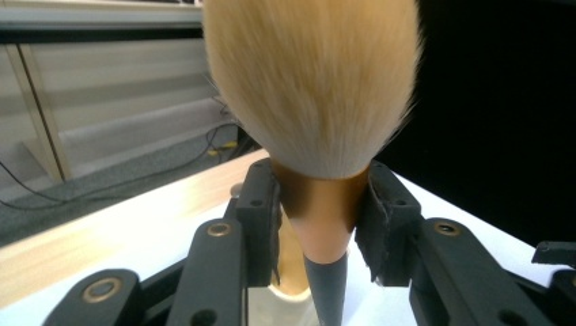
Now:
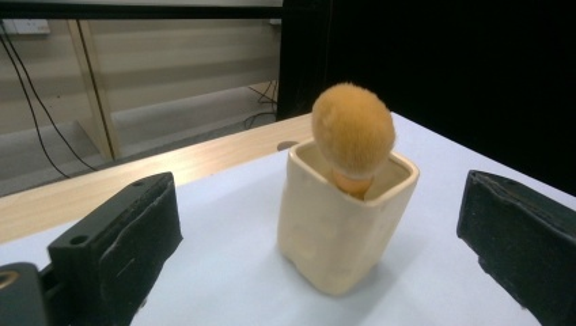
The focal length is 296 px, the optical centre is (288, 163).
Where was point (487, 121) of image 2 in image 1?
[431, 145]
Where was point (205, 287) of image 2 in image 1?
out of view
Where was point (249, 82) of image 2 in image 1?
[210, 94]
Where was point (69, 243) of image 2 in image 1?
on the gripper
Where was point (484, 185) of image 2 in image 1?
on the gripper
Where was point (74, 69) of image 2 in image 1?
[13, 89]
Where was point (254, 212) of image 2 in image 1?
hidden
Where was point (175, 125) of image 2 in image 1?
[133, 141]
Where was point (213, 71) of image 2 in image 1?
[171, 85]
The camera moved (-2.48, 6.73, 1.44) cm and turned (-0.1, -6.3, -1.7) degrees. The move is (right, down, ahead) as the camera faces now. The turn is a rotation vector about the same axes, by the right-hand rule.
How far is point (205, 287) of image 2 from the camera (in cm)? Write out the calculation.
Match in image 1: out of view, so can't triangulate
Depth by eye ~ 23.9 cm
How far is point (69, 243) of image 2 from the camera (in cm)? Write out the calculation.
Match in image 1: it moves with the camera, so can't triangulate
Depth by eye ~ 5.6 cm
